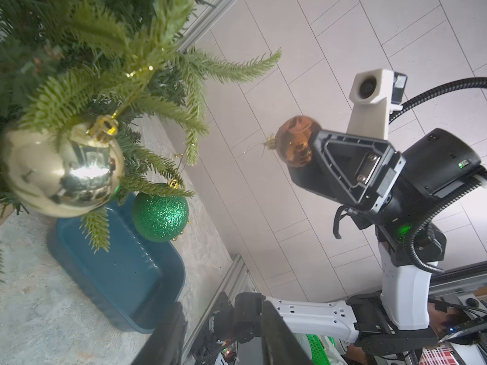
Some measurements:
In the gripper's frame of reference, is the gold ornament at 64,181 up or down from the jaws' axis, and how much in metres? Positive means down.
-0.048
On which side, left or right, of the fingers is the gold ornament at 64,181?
left
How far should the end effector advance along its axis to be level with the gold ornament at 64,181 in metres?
0.026
